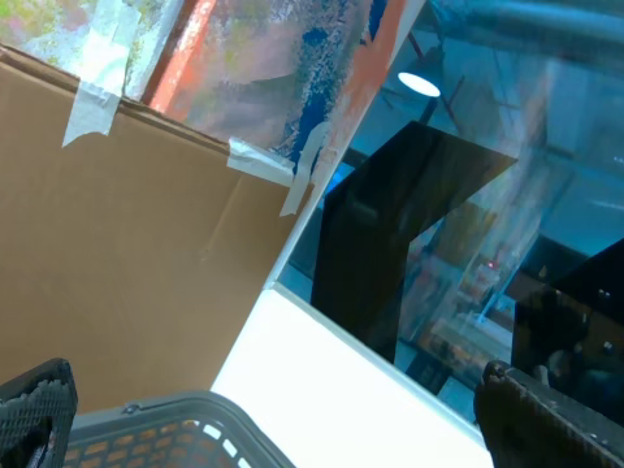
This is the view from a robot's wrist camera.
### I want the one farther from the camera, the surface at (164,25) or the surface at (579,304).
the surface at (579,304)

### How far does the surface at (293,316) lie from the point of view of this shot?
90.5 cm

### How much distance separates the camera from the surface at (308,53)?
68.1 cm

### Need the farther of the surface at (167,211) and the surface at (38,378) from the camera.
the surface at (167,211)

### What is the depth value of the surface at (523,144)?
73.9 cm

